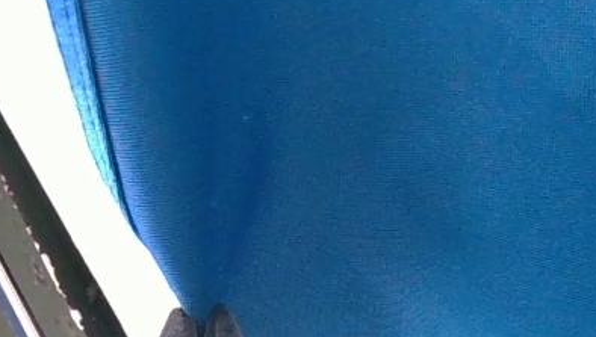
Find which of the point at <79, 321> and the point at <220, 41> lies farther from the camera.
It's the point at <79, 321>.
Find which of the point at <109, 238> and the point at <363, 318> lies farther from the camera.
It's the point at <109, 238>.
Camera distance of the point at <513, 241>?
It's about 0.141 m away.
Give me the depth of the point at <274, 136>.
0.156 m, roughly.
